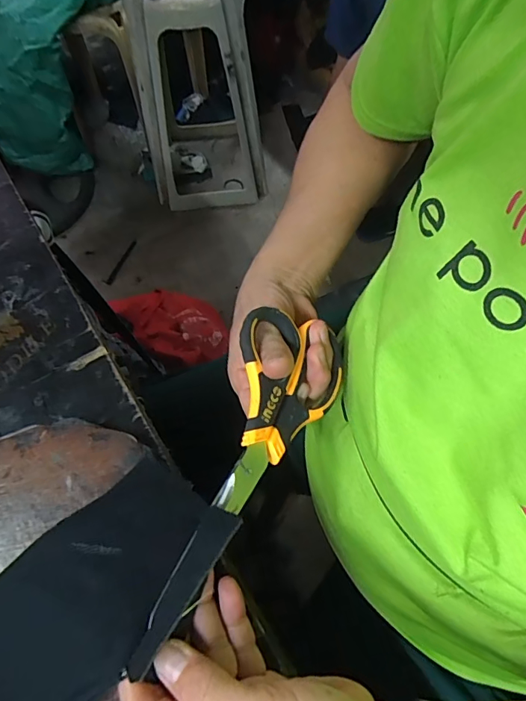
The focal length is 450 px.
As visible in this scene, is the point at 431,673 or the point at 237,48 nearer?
the point at 431,673

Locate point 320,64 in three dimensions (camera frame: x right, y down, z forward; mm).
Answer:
(193, -957, 1478)

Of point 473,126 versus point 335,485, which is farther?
point 335,485

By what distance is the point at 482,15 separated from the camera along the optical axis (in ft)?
0.612

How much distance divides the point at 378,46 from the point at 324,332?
185 mm

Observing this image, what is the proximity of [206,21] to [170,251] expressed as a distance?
57.4cm

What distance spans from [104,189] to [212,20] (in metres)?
0.651

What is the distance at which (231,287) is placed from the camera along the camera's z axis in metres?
1.264

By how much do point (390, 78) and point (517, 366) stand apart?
0.200 meters

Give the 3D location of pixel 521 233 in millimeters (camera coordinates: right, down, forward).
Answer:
(108, -49, 182)

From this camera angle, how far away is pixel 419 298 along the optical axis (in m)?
0.227

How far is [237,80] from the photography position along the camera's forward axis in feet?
3.625

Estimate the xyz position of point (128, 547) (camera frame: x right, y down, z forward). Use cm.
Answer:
(-6.7, 9.9, 22.7)

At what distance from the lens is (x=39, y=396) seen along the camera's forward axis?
1.084 feet

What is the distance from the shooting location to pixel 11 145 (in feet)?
4.435

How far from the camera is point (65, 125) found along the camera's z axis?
4.508ft

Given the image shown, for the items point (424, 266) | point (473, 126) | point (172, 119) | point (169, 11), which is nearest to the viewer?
point (473, 126)

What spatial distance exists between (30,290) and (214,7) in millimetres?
918

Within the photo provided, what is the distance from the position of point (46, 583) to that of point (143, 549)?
4.6 cm

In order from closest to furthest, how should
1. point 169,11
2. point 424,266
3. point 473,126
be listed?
point 473,126 → point 424,266 → point 169,11

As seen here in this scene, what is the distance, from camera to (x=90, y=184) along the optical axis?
1.513m

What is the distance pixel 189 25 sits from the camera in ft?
3.243

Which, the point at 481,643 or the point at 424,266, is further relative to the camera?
the point at 481,643
